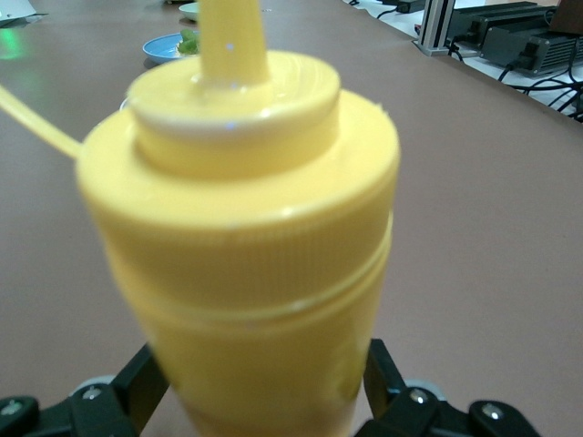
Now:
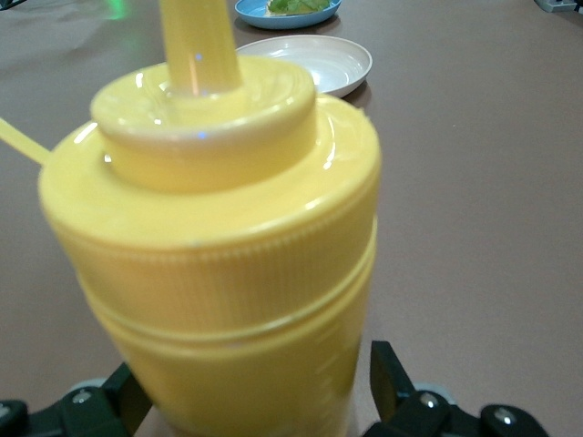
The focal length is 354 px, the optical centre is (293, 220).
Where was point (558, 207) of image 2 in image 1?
[452, 219]
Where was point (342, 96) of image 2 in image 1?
hidden
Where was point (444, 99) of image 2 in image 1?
hidden
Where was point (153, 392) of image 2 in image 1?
on the gripper
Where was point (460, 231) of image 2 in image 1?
hidden
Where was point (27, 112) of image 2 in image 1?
out of view
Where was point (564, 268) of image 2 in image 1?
[461, 274]
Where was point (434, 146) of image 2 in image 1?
hidden
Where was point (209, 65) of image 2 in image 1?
moved
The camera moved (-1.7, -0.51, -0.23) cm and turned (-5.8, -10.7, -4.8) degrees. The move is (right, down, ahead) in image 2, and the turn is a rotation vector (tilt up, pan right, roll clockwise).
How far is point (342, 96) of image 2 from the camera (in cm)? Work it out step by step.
Match in image 1: hidden, so can't triangulate
Depth: about 41.5 cm
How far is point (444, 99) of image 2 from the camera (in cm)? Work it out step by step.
Match in image 1: hidden, so can't triangulate
Depth: about 39.7 cm
